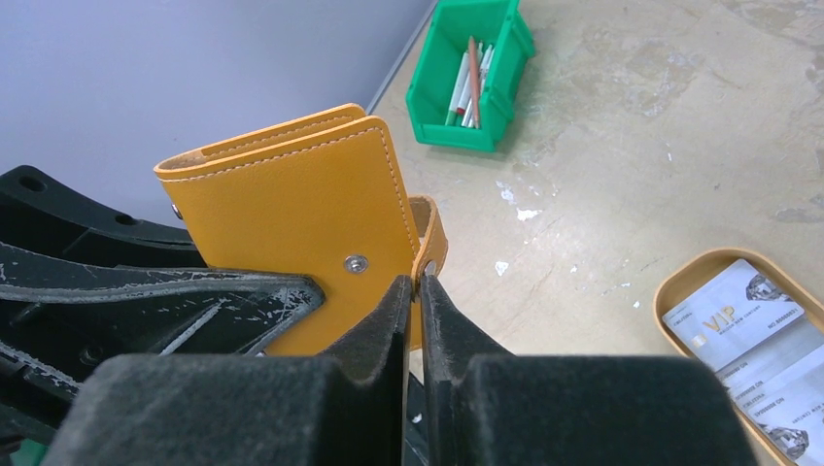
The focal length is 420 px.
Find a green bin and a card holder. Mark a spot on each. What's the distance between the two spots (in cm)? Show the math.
Green bin: at (488, 19), depth: about 53.3 cm
Card holder: at (295, 206), depth: about 14.1 cm
Gap in the image plane: about 29.8 cm
Depth gap = 53.3 - 14.1 = 39.2 cm
Straight-line distance = sqrt(gap in the image plane^2 + depth gap^2) = sqrt(29.8^2 + 39.2^2) = 49.2 cm
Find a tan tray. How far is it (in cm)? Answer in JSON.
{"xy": [716, 259], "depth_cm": 37.4}
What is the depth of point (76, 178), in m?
0.520
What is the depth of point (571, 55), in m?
0.519
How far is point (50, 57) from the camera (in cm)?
44.9
